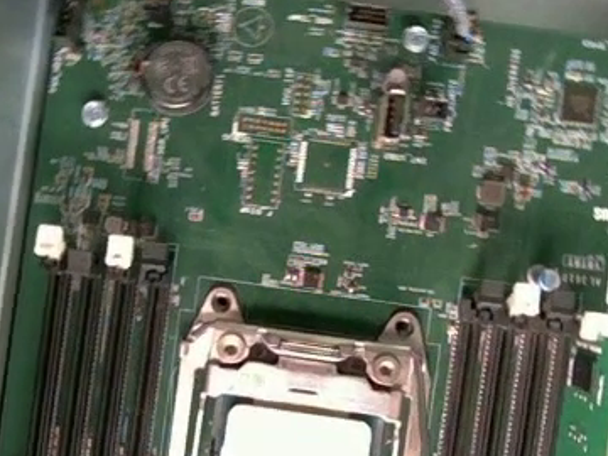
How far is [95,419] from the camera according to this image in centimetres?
19.8

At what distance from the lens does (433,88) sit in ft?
0.68

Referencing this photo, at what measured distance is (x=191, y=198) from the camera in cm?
20.3

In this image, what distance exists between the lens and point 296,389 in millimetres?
196

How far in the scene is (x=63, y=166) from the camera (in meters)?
0.20

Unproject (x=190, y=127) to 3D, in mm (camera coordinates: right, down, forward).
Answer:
(-35, -31, 204)

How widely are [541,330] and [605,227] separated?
3.9 centimetres

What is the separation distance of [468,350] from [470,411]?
18 mm

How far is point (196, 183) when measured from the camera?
203 millimetres

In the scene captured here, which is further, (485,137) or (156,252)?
(485,137)

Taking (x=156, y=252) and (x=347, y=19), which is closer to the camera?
(x=156, y=252)

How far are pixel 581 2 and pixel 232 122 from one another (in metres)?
0.12

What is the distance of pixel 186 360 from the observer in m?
0.20

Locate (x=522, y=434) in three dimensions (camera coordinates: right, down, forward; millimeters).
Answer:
(65, 62, 202)

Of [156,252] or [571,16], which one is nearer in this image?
[156,252]

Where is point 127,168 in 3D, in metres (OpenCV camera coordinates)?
(-0.054, -0.018, 0.203)

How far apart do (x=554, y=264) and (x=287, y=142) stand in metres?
0.09

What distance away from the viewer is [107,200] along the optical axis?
202mm

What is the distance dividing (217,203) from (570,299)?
105 millimetres

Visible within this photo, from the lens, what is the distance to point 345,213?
0.20 meters

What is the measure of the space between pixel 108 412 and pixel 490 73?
15.5 cm
